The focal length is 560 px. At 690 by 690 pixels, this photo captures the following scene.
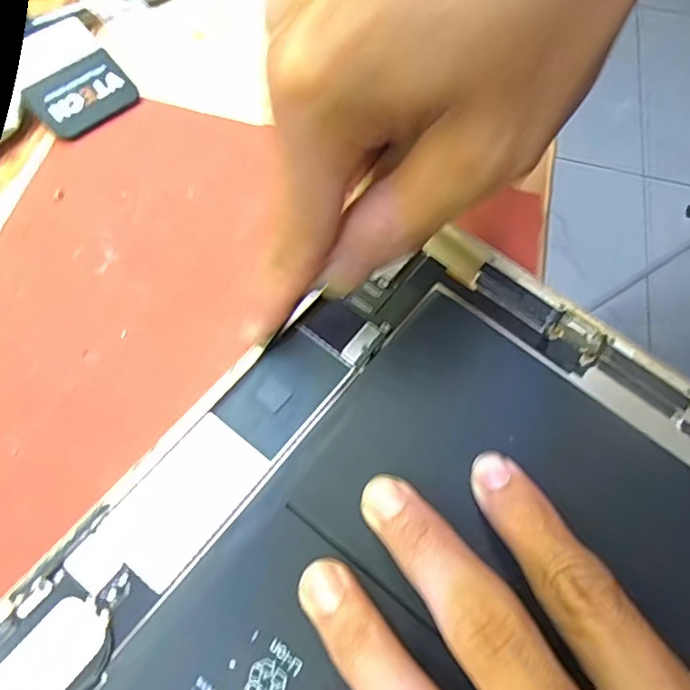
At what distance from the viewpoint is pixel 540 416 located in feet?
0.619

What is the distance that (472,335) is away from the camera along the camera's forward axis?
0.200 metres

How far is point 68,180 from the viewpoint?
21.4 cm

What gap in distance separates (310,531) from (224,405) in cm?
4.8

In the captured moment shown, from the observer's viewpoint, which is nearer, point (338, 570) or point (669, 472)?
point (338, 570)

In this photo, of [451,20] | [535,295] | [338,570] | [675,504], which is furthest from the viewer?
[535,295]

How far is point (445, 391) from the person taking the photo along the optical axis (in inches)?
7.50

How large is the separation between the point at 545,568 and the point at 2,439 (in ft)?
0.531

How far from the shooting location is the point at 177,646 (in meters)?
0.150

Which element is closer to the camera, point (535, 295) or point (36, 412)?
point (36, 412)

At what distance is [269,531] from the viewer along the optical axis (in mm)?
165

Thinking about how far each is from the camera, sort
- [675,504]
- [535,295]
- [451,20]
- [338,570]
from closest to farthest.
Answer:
[451,20] < [338,570] < [675,504] < [535,295]

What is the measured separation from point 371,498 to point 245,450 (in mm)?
41

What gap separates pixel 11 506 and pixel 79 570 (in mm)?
28

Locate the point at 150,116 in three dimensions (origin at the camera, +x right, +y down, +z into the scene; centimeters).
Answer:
(-7.8, -9.2, 22.7)

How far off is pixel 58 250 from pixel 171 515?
0.345 feet

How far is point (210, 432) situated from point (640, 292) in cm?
106.1

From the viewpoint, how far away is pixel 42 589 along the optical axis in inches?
5.99

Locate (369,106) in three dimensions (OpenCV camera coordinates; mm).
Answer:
(5, -50, 118)

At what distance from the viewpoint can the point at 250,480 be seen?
17.0cm

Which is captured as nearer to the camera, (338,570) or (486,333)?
(338,570)

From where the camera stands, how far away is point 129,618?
15.3 cm

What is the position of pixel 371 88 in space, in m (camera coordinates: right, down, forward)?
(0.005, -0.053, 0.116)
